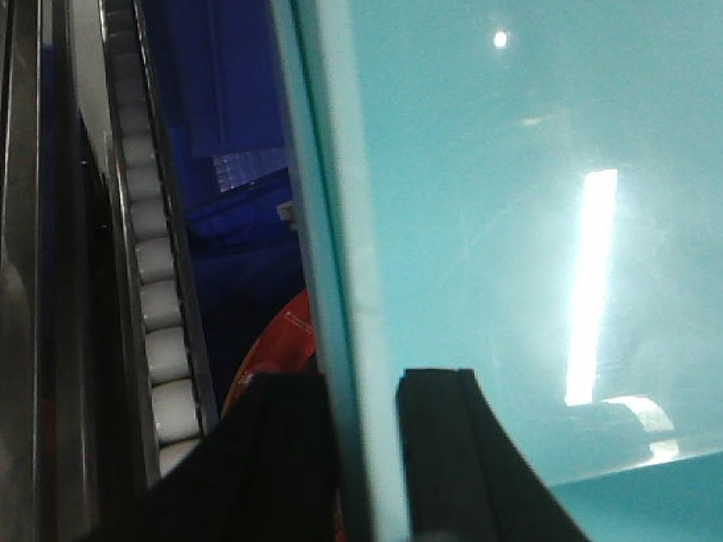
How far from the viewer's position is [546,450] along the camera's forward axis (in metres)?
0.22

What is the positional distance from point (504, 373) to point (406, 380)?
0.357 ft

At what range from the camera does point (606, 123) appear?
20.2 centimetres

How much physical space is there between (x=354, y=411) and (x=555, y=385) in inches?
5.08

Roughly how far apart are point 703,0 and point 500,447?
0.595 feet

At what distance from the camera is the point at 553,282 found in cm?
19.9

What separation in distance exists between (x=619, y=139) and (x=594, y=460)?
0.342 feet

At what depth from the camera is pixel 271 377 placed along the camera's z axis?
0.11 m

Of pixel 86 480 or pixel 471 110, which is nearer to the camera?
pixel 471 110

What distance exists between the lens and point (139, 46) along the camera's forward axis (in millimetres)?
528

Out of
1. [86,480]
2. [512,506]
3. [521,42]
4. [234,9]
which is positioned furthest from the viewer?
[234,9]

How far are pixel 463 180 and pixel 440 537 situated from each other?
135 mm

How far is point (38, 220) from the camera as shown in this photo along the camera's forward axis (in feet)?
1.34

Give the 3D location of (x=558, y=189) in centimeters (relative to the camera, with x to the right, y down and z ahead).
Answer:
(6.0, -2.5, 19.8)

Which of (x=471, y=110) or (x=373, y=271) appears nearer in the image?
(x=373, y=271)

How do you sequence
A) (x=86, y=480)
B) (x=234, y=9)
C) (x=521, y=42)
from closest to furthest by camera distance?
(x=521, y=42) → (x=86, y=480) → (x=234, y=9)

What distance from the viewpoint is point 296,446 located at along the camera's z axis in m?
0.09

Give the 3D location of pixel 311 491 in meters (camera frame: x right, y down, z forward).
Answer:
(-0.006, 0.026, 0.079)

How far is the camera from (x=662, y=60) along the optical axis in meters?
0.20

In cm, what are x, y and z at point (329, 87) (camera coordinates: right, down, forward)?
(-0.5, -2.8, 9.7)

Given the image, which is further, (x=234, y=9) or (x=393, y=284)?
(x=234, y=9)

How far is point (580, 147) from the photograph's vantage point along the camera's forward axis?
19.9 cm
